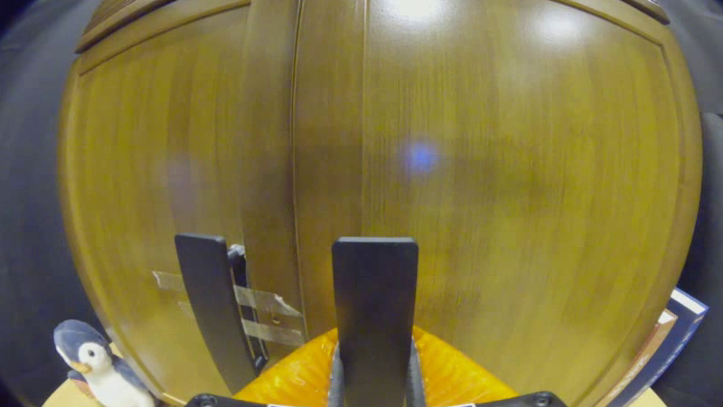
(1) Any idea how far the point at (151,198) is from the point at (450,364)? (Unit: centimetres)
Solution: Approximately 20 centimeters.
(2) What's the camera's distance to the point at (151,198)? (Unit: centimetres)
Solution: Approximately 16 centimeters.
(3) Seen from the camera, which is farther off, the point at (206,65) or the point at (450,364)?
Solution: The point at (206,65).
(4) How far off is the point at (286,372) from the point at (206,65)? (Unit: centimetres)
Solution: Approximately 18 centimeters.
(5) camera to the point at (435,203) distance pls
(Unit: centimetres)
Solution: Approximately 13 centimeters.
(6) Camera-to-point at (549,61) range? (Unit: centimetres)
Solution: Approximately 11 centimeters.
